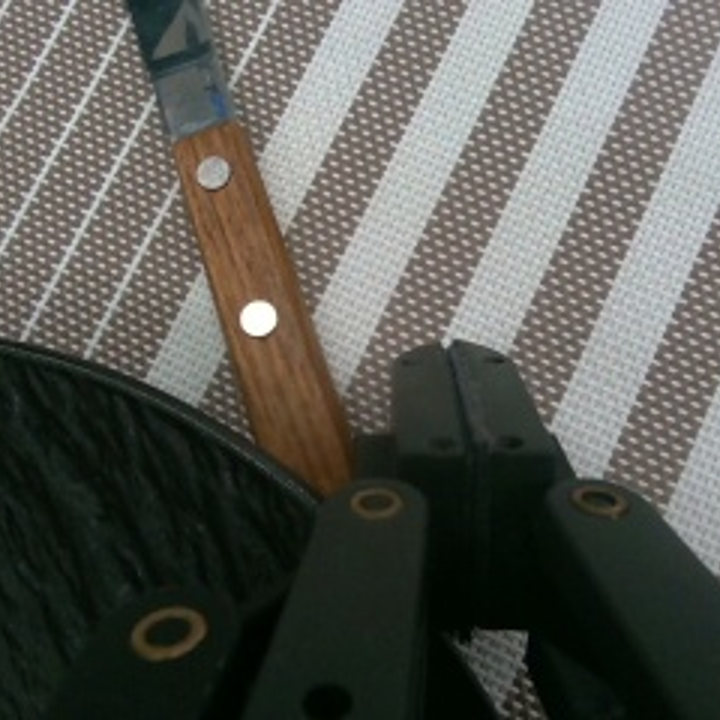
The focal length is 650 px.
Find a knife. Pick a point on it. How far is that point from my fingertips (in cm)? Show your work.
Where the fingertips would meet: pixel (437, 409), depth ~ 11.2 cm
Knife: pixel (295, 415), depth ~ 10.3 cm
Forward = object depth - fingertip depth = 10.3 - 11.2 = -0.9 cm
Right of the fingertips ~ -2.3 cm
Down from the fingertips ~ 0.0 cm
Distance = sqrt(forward**2 + right**2 + down**2) = sqrt((-0.9)**2 + (-2.3)**2 + 0.0**2) = 2.5 cm
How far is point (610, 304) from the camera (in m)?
0.113
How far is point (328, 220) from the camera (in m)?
0.118
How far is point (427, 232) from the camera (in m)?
0.117
